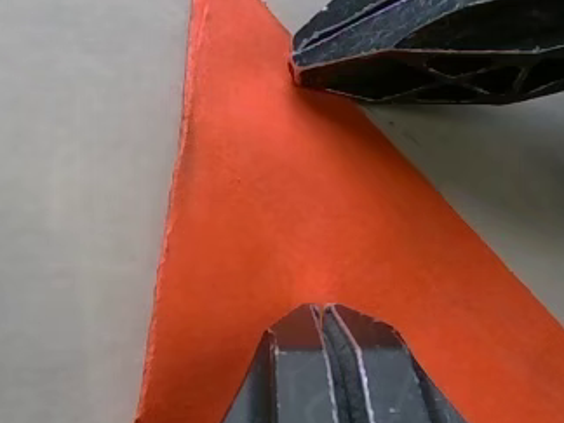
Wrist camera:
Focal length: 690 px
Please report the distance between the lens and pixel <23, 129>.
0.110 m
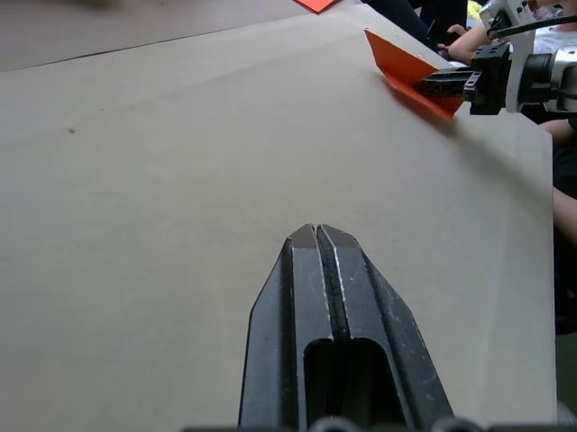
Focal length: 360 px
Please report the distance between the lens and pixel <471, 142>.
0.435 m
